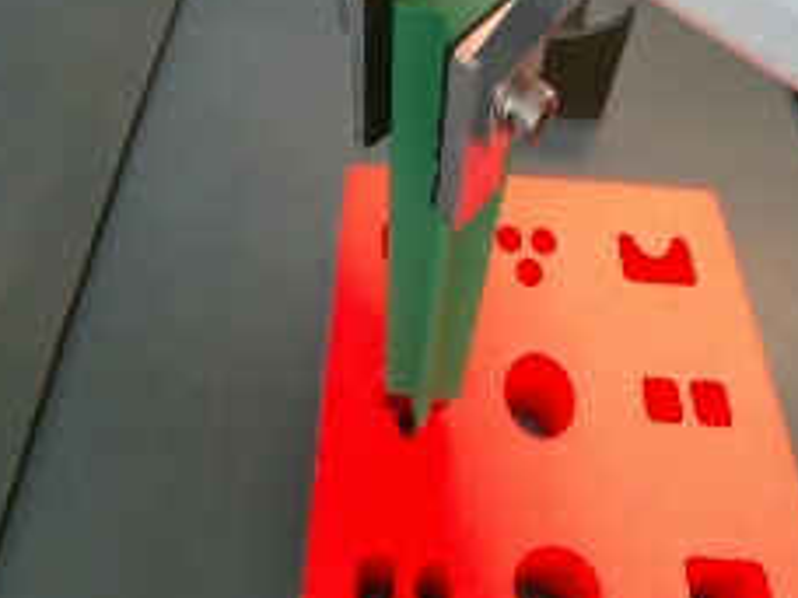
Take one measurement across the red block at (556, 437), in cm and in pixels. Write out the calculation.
Physical span ≈ 22.7 cm
Opposite edges: (323, 437), (785, 437)
Apparent span = 785 - 323 = 462 px
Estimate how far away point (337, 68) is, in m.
0.460
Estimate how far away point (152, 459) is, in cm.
30.8
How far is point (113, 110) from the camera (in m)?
0.407
